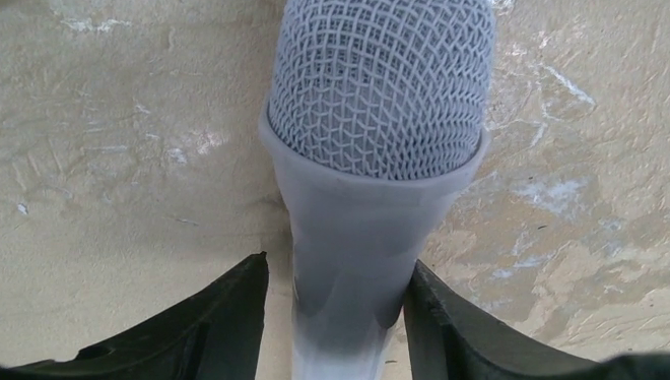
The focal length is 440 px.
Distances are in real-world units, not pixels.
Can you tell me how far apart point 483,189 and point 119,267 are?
12.9cm

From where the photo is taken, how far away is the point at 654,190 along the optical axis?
5.51 inches

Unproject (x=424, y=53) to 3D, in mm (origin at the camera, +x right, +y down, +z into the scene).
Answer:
(19, -28, 89)

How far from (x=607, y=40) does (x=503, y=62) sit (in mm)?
28

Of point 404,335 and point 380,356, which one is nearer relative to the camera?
point 380,356

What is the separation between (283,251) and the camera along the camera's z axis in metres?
0.155

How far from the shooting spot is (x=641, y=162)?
0.437 feet

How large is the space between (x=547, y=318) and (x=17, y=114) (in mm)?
200

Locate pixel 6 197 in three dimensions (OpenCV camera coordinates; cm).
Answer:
(-10.1, 0.2, 13.9)

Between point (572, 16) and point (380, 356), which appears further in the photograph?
point (380, 356)

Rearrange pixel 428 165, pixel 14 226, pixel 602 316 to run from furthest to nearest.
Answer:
pixel 602 316, pixel 14 226, pixel 428 165

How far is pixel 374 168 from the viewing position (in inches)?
3.93

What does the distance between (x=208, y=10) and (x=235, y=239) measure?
74 mm

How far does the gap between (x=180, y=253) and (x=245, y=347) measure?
5.4 centimetres

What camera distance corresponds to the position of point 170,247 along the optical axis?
15.2 centimetres

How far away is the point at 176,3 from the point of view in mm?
105

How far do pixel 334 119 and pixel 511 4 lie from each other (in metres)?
0.054

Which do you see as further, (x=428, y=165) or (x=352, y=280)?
(x=352, y=280)

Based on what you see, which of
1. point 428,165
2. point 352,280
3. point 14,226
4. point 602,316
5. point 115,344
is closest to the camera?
point 115,344

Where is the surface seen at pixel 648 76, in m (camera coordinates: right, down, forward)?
(0.088, -0.032, 0.116)

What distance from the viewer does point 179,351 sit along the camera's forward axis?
0.074 m

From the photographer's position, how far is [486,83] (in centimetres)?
10.3

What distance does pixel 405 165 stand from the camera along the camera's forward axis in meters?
0.100
